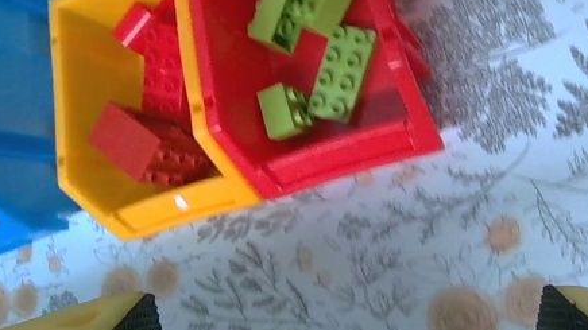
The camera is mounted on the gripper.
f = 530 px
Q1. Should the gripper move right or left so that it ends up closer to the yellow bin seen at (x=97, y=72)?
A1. left

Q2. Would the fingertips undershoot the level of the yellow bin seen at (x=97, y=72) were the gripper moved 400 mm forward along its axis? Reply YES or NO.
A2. NO

